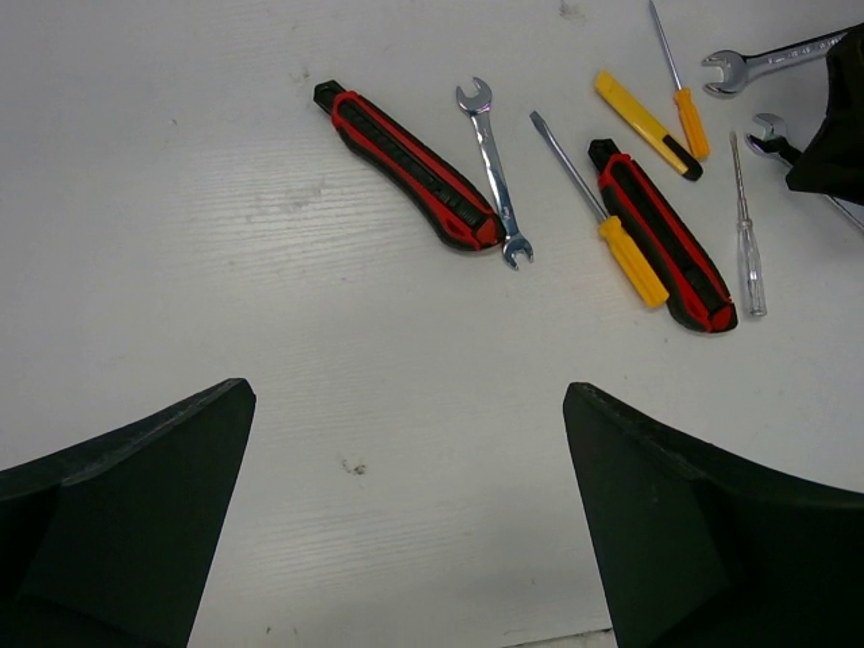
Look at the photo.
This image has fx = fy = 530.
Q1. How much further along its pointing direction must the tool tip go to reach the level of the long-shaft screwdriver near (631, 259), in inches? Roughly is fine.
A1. 7 inches.

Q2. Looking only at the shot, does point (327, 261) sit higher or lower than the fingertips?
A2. Higher.

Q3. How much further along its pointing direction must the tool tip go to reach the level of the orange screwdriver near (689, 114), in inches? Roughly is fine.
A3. 11 inches.

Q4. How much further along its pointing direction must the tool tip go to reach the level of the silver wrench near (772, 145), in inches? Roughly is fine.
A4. 10 inches.

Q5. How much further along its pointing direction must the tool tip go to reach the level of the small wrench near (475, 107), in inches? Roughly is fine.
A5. 11 inches.

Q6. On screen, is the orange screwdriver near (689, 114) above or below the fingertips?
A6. Above.

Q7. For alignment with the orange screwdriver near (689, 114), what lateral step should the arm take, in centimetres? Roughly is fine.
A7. Right 19 centimetres.

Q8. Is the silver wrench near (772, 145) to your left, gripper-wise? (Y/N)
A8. N.

